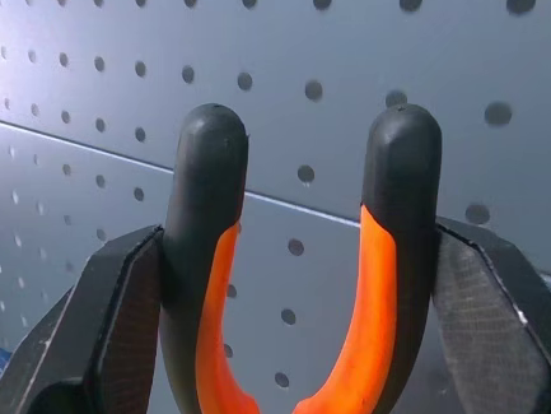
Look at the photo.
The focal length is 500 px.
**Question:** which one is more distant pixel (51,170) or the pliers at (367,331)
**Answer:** pixel (51,170)

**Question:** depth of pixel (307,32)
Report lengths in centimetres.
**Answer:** 14.5

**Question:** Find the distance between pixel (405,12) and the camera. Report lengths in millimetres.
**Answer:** 129

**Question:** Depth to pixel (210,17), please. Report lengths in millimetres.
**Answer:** 163

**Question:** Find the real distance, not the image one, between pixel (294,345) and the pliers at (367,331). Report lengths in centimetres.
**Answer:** 8.1

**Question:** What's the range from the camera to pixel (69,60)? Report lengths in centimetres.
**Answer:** 20.8

